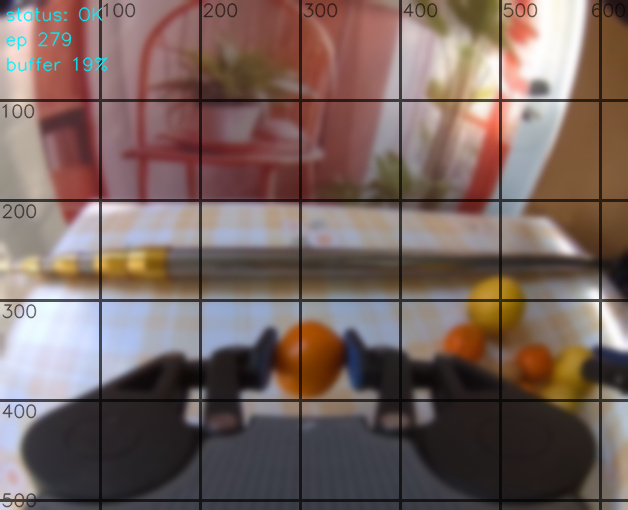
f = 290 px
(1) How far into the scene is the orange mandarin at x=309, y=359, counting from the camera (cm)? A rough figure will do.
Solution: 12
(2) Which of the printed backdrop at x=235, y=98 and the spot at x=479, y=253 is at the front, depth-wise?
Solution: spot at x=479, y=253
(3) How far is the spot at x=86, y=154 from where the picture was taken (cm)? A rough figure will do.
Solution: 51
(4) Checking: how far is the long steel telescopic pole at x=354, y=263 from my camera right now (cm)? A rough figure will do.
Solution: 26
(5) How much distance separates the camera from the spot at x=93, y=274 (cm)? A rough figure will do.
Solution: 23
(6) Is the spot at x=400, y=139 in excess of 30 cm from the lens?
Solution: yes
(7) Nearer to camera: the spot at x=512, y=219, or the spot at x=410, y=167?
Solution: spot at x=512, y=219
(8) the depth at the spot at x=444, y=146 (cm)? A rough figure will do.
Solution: 60
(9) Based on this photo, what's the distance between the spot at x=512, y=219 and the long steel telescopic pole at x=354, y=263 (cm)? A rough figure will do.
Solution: 39
